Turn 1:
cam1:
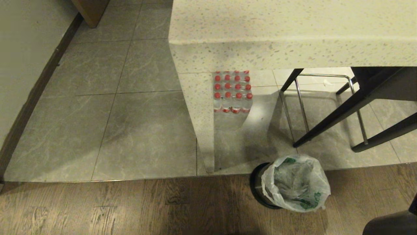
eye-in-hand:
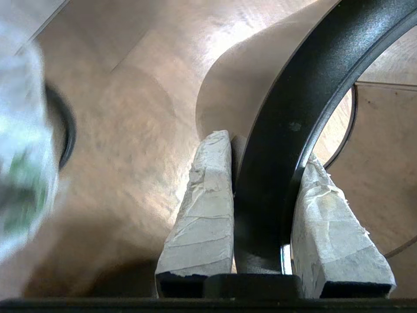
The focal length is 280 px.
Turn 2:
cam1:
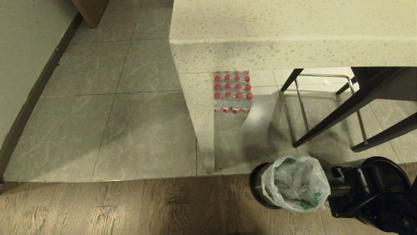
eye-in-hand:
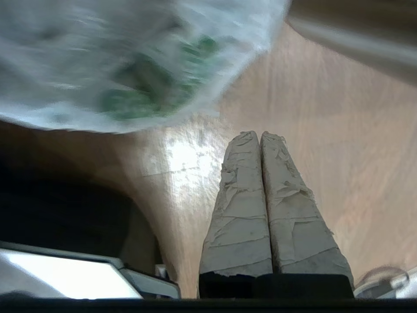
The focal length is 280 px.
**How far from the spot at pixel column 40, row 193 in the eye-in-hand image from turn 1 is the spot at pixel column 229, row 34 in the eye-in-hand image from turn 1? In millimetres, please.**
About 559 mm.

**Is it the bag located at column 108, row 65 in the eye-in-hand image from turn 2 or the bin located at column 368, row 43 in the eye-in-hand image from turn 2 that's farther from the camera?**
The bin.

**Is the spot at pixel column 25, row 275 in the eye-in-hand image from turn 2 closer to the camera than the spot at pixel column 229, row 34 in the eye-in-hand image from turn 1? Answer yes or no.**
Yes.

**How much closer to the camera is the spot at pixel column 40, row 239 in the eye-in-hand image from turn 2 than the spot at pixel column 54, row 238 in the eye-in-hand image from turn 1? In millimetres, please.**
266 mm.

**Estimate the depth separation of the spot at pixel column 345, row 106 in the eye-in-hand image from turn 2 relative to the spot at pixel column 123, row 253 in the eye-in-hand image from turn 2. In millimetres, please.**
About 175 mm.

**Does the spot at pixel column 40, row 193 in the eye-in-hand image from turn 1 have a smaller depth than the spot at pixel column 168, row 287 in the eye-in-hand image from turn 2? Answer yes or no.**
Yes.

